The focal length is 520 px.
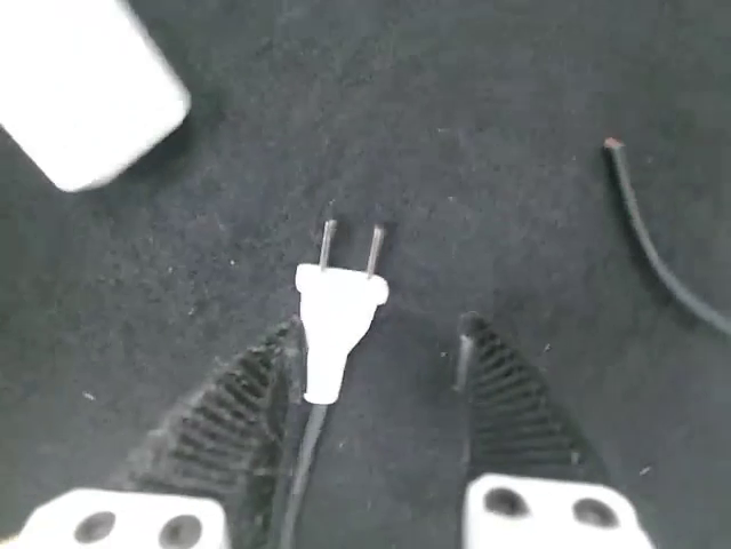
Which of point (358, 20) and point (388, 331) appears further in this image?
point (388, 331)

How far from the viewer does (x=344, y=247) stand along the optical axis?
140 mm

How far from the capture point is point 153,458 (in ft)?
0.278

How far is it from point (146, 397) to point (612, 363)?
5.44 inches

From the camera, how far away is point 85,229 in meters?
0.133

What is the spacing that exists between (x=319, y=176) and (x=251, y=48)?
0.111 feet

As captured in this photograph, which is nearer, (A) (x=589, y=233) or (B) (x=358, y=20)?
(B) (x=358, y=20)

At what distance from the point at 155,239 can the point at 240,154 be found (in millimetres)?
31

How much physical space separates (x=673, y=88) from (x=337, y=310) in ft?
0.342

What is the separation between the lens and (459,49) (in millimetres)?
127

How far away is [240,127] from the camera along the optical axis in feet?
0.422

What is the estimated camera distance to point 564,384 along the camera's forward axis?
0.159 meters

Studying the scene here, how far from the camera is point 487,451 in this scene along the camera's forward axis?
3.44 inches

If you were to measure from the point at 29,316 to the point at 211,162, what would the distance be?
0.211ft

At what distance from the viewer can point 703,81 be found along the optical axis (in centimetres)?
13.5

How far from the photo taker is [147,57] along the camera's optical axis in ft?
0.377

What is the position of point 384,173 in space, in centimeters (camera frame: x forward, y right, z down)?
(13.5, 0.7, -2.4)

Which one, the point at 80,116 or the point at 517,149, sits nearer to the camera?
the point at 80,116

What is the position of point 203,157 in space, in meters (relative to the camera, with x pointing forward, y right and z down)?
(0.130, -0.039, -0.027)

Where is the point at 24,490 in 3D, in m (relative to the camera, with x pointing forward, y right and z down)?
(0.153, -0.099, 0.066)

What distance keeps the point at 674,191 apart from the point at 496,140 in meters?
0.054
